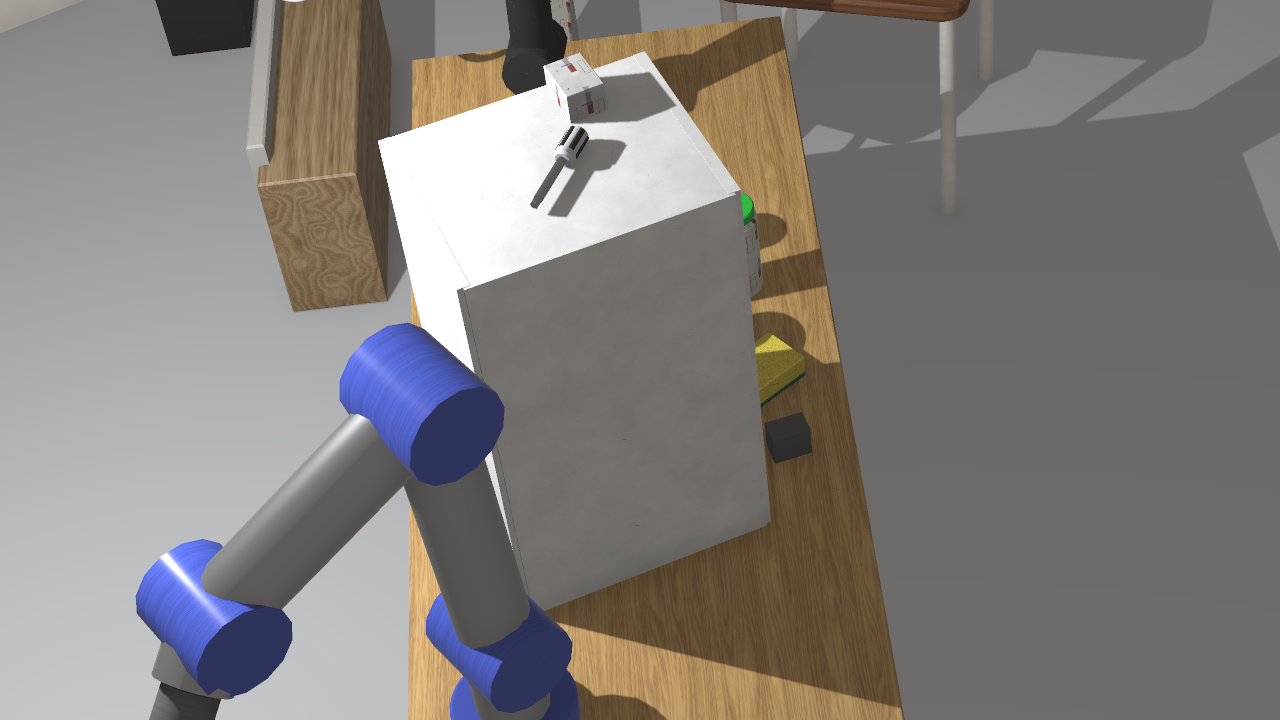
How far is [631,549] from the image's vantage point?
2668 millimetres

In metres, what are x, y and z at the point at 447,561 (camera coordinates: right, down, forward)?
(-0.191, 0.200, 2.308)

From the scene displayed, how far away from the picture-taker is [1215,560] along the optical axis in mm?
3565

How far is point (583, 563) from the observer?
265.1cm

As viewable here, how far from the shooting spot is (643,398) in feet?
8.233

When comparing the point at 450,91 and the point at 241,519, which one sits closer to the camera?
the point at 450,91

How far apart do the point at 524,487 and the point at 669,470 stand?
176 millimetres

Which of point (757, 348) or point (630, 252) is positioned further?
point (757, 348)

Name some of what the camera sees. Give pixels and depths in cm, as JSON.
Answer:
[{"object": "screwdriver", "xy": [562, 159], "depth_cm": 240.3}, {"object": "block", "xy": [788, 437], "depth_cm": 277.7}]

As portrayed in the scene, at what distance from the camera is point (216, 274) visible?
4249mm

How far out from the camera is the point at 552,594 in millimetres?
2666

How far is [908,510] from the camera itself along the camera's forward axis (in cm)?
369.5

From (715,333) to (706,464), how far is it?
199mm

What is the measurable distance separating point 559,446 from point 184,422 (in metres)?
1.640

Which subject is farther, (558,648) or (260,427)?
(260,427)

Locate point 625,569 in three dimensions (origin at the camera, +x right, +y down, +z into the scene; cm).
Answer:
(-1.7, 24.3, 268.8)

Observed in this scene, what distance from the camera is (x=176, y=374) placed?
407.7 centimetres

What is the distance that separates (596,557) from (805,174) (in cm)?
75.1
